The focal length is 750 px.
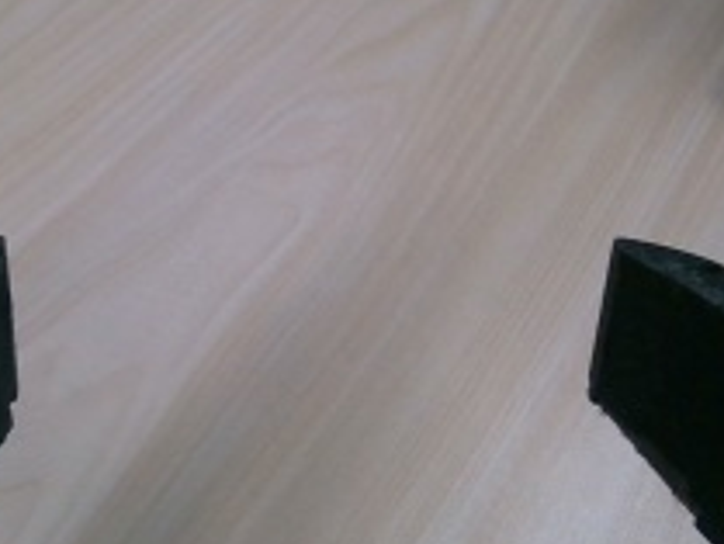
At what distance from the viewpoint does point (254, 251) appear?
0.238m

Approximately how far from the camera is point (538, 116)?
289 millimetres

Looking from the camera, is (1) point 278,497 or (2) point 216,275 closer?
(1) point 278,497

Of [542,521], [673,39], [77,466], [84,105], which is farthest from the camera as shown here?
[673,39]

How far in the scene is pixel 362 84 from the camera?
0.911ft

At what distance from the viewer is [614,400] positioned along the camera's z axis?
0.099 m

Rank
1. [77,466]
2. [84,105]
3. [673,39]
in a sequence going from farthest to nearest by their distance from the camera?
[673,39]
[84,105]
[77,466]

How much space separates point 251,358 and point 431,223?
0.254 feet

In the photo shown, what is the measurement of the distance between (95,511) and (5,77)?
5.99 inches

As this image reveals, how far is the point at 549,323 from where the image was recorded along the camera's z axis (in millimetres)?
250

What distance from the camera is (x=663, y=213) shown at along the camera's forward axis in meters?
0.280

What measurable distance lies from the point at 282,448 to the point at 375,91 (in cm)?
13.5

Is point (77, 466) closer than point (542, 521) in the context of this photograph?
Yes

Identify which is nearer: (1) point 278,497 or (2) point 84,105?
(1) point 278,497

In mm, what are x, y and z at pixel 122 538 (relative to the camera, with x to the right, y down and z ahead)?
(-63, 70, 193)

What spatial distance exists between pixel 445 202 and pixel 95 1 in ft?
0.496

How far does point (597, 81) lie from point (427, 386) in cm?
14.7

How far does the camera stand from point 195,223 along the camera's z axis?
0.237 m

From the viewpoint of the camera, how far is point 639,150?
291mm

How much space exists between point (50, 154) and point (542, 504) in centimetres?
18.5

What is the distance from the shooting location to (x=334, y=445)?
0.217m

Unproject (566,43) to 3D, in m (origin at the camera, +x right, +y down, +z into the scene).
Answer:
(0.079, -0.091, 0.310)

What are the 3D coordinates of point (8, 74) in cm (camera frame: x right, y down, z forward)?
(-12.5, -7.0, 24.8)
